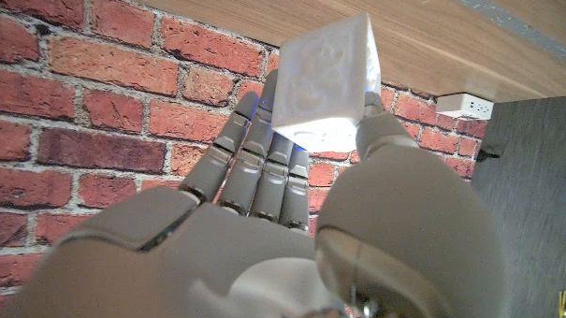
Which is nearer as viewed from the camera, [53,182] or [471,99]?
[53,182]

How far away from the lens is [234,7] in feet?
1.101

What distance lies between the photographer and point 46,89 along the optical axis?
332 mm

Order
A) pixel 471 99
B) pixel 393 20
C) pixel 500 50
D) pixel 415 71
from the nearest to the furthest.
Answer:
pixel 393 20 → pixel 500 50 → pixel 415 71 → pixel 471 99

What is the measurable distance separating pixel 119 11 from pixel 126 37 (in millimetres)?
37

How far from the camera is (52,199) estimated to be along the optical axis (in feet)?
1.144

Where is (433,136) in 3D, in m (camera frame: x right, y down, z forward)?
(0.481, -0.066, 0.672)

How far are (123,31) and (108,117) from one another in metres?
0.137

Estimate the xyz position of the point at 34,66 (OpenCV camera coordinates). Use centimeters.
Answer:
(-38.3, -13.0, 32.3)

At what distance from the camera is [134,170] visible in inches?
15.12

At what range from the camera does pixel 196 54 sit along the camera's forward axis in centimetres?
39.8

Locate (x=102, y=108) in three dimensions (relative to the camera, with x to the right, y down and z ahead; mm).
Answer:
(-309, -80, 358)

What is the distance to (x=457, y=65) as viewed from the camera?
1.400ft

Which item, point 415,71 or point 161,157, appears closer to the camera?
point 161,157

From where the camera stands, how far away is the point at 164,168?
0.401 m

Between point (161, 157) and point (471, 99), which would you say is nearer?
point (161, 157)

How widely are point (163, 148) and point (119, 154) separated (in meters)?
0.071

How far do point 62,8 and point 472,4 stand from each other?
0.582 meters

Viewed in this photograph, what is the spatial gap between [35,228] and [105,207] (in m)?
0.102

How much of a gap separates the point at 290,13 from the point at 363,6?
10.7cm

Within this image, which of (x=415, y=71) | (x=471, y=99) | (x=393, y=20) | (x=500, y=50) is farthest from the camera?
(x=471, y=99)

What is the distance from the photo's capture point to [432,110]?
65.4 cm

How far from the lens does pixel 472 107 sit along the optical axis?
23.06 inches
